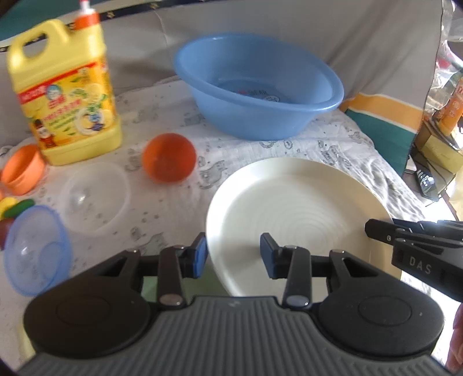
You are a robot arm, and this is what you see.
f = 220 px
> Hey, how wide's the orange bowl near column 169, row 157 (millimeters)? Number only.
68
